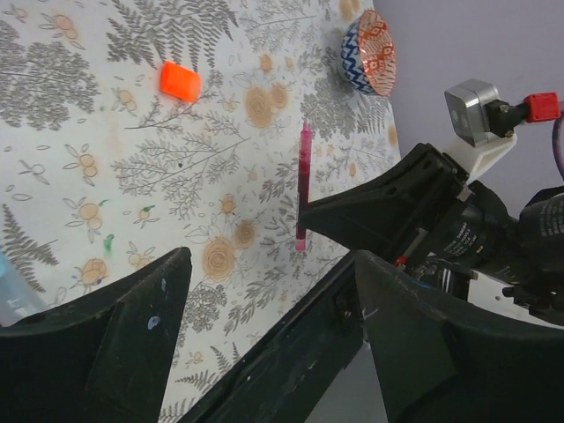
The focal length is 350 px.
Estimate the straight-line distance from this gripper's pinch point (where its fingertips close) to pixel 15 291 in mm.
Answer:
169

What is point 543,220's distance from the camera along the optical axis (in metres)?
0.248

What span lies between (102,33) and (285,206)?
0.247 m

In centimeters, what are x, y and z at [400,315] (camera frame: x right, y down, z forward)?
(3.5, 2.8, 9.6)

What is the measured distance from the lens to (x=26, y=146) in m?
0.220

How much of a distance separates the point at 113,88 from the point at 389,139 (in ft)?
1.690

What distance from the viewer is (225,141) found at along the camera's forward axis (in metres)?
0.346

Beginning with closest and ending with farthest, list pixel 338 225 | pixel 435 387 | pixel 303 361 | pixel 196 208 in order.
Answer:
pixel 435 387 < pixel 338 225 < pixel 196 208 < pixel 303 361

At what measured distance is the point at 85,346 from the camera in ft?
0.226

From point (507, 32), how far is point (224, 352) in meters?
0.640

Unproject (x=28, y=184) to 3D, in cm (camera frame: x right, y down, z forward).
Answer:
(-15.9, -1.9, 22.1)

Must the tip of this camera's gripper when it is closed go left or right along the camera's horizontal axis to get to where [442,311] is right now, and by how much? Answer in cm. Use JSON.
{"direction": "right", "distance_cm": 4.1}

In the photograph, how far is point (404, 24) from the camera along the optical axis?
0.631 metres

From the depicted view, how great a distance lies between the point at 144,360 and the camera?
9.9 cm

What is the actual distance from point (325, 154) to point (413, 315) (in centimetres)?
41.2

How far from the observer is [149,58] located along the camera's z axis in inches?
11.23

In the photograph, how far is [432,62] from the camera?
2.064 feet

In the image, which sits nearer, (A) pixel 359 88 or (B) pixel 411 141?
(A) pixel 359 88

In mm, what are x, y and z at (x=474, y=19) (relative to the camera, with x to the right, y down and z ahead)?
(333, -325, 569)

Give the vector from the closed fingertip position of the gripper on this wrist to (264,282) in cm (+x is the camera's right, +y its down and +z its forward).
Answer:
(-1.0, 5.7, 23.6)

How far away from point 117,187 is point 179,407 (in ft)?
0.646

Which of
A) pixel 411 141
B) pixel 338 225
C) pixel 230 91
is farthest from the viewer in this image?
pixel 411 141

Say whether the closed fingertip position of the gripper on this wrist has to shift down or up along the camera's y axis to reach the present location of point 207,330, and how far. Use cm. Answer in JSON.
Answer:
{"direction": "down", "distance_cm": 9.2}

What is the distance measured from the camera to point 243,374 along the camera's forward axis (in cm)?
36.3

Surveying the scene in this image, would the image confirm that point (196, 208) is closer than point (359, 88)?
Yes

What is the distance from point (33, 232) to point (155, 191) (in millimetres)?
93

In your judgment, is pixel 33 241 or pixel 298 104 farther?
pixel 298 104
